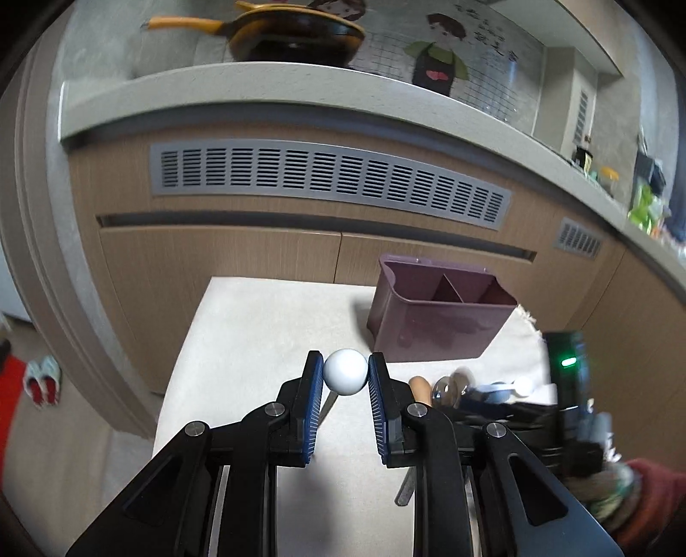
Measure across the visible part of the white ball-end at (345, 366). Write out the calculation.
Real size: about 2.2 cm
Edge pixels: (345, 348), (345, 396)
Apparent size = 396 - 348 = 48 px
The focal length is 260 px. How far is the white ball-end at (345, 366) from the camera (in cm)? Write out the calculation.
Depth = focal length * real size / apparent size = 260 * 2.2 / 48 = 11.9 cm
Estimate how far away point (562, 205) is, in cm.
41.1
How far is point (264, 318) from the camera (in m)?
0.350
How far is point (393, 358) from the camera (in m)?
0.324
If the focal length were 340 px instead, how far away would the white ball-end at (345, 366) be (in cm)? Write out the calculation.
Depth = focal length * real size / apparent size = 340 * 2.2 / 48 = 15.6 cm
